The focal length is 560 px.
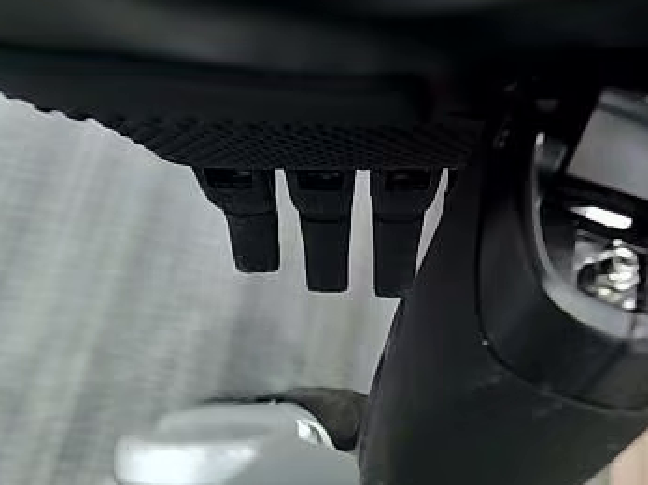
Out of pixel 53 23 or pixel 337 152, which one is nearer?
pixel 53 23

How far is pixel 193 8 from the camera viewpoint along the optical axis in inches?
2.09

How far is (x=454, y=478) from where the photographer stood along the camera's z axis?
8.6 cm

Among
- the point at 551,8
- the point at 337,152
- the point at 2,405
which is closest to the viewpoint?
the point at 551,8

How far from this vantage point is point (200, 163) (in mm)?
98

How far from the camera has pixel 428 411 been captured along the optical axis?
0.260 feet

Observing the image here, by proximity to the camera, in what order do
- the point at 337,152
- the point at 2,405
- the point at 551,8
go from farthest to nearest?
the point at 2,405 → the point at 337,152 → the point at 551,8

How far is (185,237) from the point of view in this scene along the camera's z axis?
1.998 ft

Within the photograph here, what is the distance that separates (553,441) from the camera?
6.8 centimetres

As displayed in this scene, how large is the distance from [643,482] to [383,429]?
645 mm

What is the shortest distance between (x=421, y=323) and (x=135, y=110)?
4.5 cm

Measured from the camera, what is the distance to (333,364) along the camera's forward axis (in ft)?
1.989

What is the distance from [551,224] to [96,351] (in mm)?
557

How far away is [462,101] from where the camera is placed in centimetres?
6.1

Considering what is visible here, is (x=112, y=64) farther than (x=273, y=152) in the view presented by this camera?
No

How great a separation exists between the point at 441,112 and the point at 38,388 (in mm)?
558

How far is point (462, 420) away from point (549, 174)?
0.036 m

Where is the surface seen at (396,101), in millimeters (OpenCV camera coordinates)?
(8, -15, 60)

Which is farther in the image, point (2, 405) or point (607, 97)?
point (2, 405)

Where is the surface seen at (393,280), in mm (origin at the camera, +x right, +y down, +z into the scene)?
(21, 12, 168)

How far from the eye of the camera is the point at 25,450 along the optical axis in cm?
51.4

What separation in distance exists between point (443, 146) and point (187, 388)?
525mm

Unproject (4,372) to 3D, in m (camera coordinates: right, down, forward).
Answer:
(-0.281, 0.116, 0.529)
